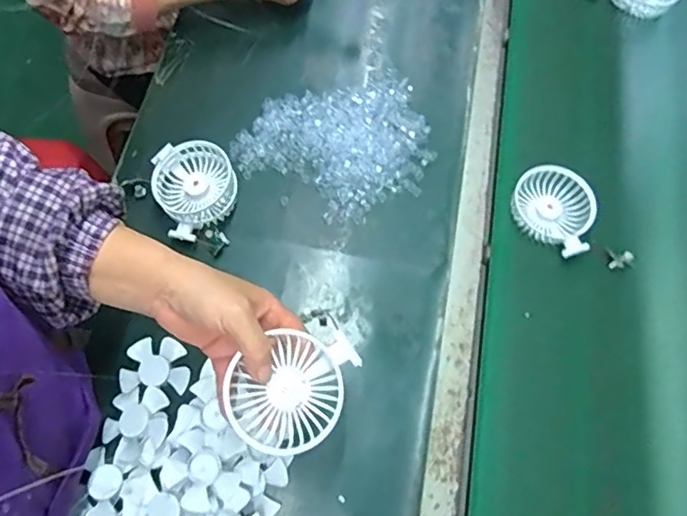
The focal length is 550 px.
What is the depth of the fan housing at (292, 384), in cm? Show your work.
Edge pixels: (232, 429), (353, 347)
Physical size ~ 11.2 cm
Size in pixels = sqrt((353 - 232)**2 + (429 - 347)**2) = 146 px
Depth = focal length * physical size / size in pixels = 550 * 11.2 / 146 = 42.2 cm
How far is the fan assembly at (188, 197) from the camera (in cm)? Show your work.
Edge pixels: (194, 140), (194, 242)
Physical size ~ 11.6 cm
Size in pixels = 242 - 140 = 102 px
Depth = focal length * physical size / size in pixels = 550 * 11.6 / 102 = 62.5 cm
